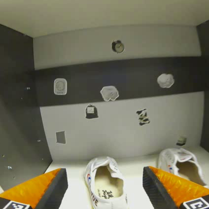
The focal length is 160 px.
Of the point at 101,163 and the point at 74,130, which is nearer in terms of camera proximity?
the point at 101,163

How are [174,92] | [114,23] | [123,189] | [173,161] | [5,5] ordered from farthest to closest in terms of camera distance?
[174,92] > [114,23] > [173,161] > [123,189] > [5,5]

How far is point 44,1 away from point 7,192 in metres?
0.298

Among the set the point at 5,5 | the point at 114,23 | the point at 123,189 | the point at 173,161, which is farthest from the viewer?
the point at 114,23

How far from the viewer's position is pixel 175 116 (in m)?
0.437

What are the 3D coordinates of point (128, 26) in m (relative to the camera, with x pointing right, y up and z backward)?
(0.066, 0.242, -0.380)

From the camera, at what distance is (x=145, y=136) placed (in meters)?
0.452

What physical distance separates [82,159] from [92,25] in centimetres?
44.7

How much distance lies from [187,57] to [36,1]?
0.413 m

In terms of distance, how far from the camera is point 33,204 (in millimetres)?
79

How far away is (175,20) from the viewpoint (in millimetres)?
341

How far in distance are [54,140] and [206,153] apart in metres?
0.473

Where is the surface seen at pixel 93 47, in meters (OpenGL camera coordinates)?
(-0.029, 0.174, -0.394)

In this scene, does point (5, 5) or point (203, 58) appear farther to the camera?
point (203, 58)

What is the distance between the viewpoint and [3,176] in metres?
0.215

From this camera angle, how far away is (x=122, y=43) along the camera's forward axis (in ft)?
1.285

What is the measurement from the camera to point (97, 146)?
46.0 centimetres

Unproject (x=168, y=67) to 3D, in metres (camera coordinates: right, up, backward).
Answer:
(0.181, 0.114, -0.404)

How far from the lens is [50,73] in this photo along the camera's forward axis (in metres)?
0.409

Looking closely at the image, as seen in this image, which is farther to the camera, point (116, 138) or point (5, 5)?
point (116, 138)

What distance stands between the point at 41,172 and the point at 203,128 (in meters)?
0.504

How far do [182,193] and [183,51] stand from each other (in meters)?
0.427

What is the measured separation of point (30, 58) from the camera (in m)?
0.381
